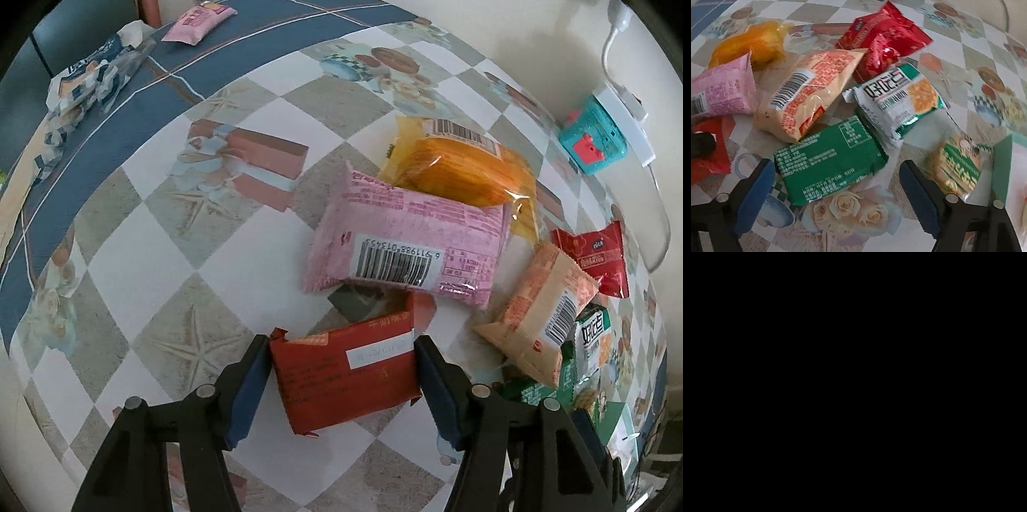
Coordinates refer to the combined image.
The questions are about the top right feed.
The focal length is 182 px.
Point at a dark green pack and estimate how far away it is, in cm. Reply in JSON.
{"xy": [829, 165], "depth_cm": 11.5}
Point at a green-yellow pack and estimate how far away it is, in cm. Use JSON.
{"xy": [958, 162], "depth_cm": 11.2}
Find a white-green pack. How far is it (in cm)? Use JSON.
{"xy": [896, 97], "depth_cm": 13.7}
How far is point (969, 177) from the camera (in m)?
0.106
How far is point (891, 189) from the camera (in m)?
0.127
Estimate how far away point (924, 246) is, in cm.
10.0
